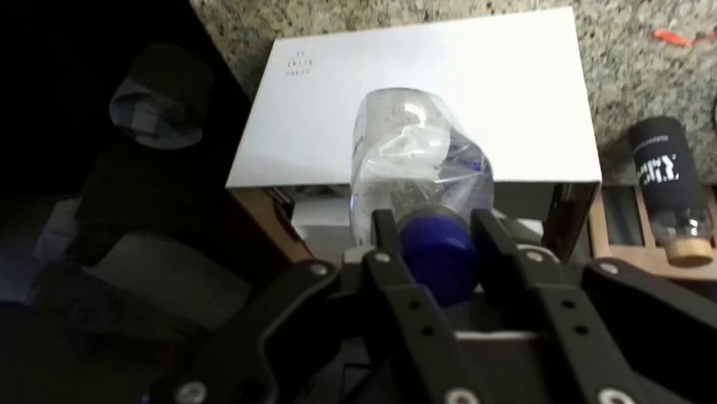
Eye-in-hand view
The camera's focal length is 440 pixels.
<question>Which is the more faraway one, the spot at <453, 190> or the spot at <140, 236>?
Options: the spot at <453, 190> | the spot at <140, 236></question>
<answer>the spot at <140, 236></answer>
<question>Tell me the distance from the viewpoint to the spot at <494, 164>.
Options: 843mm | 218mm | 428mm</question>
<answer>428mm</answer>
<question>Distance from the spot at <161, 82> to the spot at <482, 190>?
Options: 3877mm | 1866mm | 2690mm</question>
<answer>1866mm</answer>
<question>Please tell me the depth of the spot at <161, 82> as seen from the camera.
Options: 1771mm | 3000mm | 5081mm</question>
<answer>1771mm</answer>
